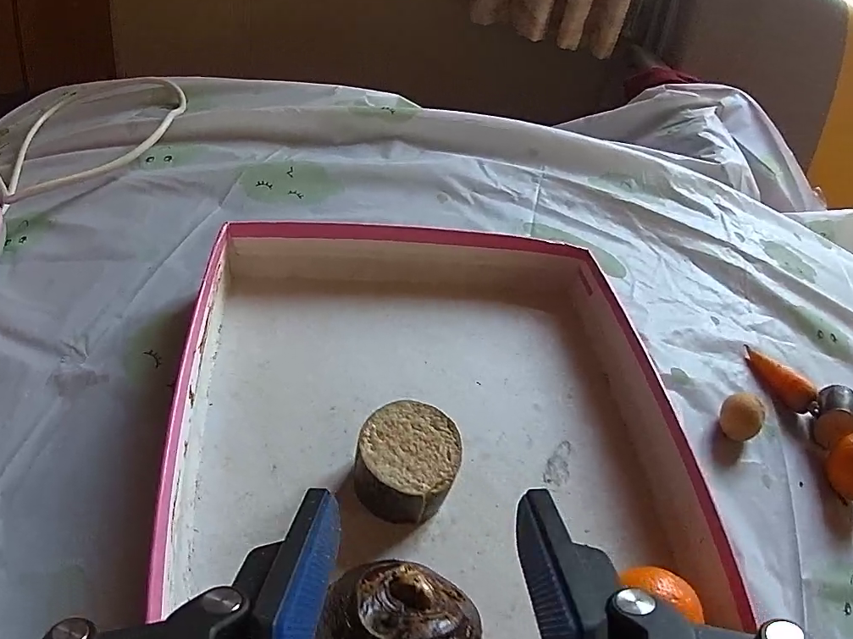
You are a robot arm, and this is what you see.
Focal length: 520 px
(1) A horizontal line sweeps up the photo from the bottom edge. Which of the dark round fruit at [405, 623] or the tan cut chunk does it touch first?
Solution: The dark round fruit.
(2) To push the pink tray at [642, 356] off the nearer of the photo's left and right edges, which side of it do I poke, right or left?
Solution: Left.
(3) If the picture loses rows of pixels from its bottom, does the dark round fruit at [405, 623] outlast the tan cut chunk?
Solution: No.
